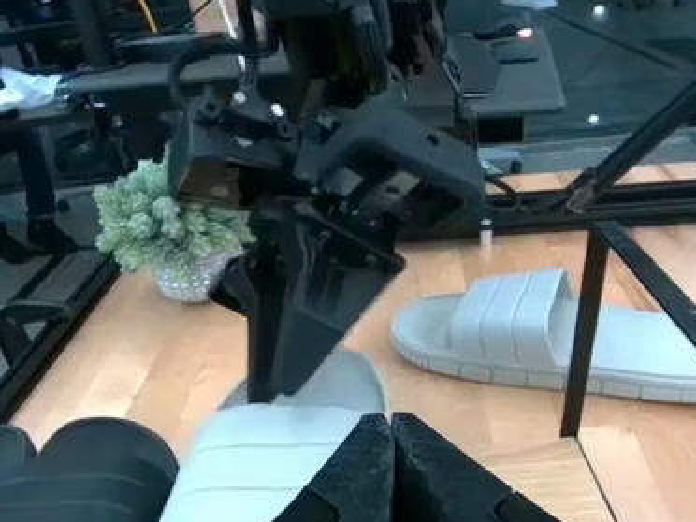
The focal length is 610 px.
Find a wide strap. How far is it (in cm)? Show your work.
Position in the image: (502, 320)
Opposite edges: (451, 318), (552, 318)
Size in the image = 552 − 451 = 101 px
Physical size ≈ 7.3 cm
Distance from the camera = focal length × physical size ÷ size in the image = 610 × 7.3 ÷ 101 = 44.1 cm
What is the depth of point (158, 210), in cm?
54.5
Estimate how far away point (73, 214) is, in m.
2.701
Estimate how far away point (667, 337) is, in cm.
45.9
